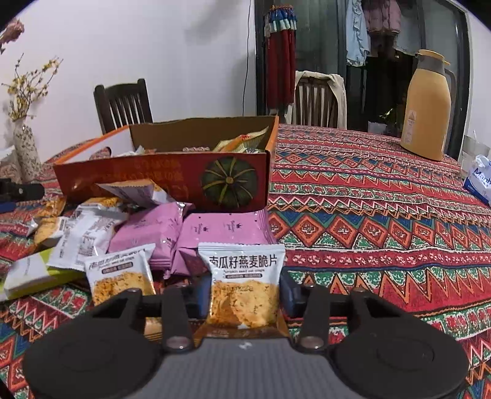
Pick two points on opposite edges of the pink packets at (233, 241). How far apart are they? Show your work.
True size ≈ 8.1 cm
Endpoints: (175, 244), (275, 239)
Size in pixels = √((275 − 175)² + (244 − 239)²) = 100 px
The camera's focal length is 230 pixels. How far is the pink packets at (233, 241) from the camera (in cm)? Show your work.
Depth = focal length × true size ÷ size in pixels = 230 × 8.1 ÷ 100 = 18.6 cm
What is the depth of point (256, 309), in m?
0.113
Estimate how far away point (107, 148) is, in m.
0.372
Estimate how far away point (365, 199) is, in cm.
26.9
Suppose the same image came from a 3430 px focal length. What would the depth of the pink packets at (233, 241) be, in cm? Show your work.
Depth = focal length × true size ÷ size in pixels = 3430 × 8.1 ÷ 100 = 277.8 cm
